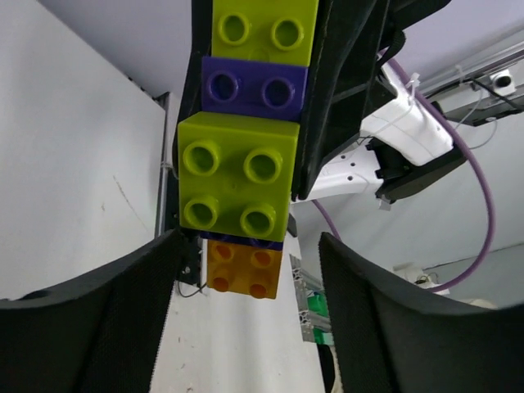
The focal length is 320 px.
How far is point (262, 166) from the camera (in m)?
0.088
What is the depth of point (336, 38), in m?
0.098
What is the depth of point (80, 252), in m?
0.369
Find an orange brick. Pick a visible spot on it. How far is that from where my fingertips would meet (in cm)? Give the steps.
Where the fingertips would meet: pixel (248, 236), depth: about 14.9 cm
Orange brick: pixel (240, 267), depth: about 11.9 cm
Ahead = object depth - fingertip depth = 11.9 - 14.9 = -3.0 cm
Right of the fingertips: about -0.2 cm
Down from the fingertips: about 0.8 cm
Total distance = sqrt(ahead^2 + right^2 + down^2) = sqrt((-3.0)^2 + (-0.2)^2 + 0.8^2) = 3.1 cm
